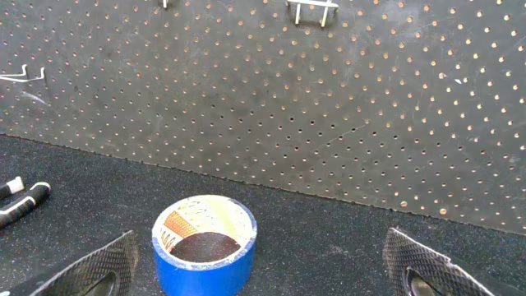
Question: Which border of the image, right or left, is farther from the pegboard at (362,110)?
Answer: left

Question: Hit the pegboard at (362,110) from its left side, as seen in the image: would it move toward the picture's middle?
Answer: no

